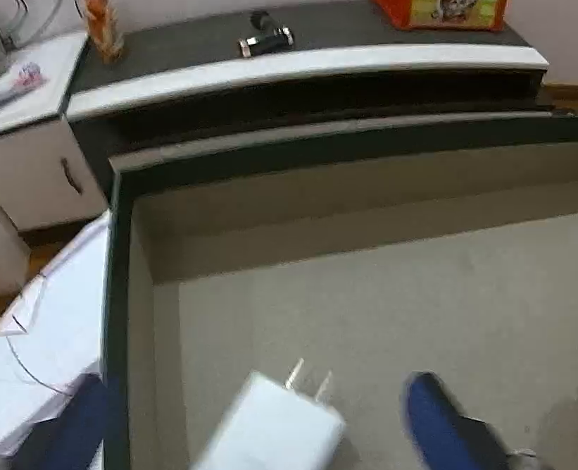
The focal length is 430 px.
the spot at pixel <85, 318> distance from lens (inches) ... 7.7
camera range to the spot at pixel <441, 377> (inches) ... 6.7
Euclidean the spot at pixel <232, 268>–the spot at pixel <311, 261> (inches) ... 1.5
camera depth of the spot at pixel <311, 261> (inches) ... 8.2
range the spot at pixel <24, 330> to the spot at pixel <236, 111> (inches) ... 30.6
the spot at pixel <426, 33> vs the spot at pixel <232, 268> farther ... spot at pixel <426, 33>
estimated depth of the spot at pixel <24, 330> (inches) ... 7.6
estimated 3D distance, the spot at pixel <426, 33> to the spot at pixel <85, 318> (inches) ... 41.0
